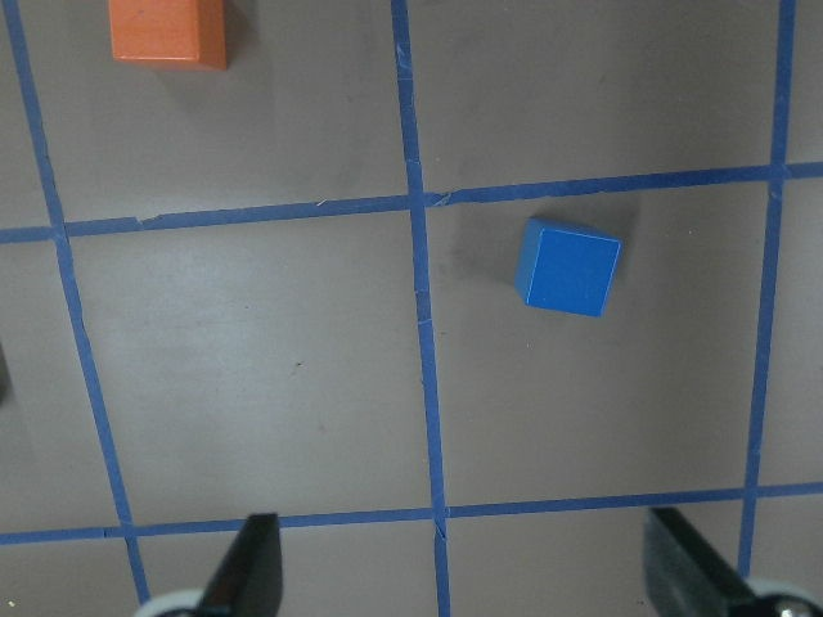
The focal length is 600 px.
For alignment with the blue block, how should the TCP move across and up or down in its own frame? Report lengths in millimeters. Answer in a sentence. Adjust 79 millimeters right and 60 millimeters up.
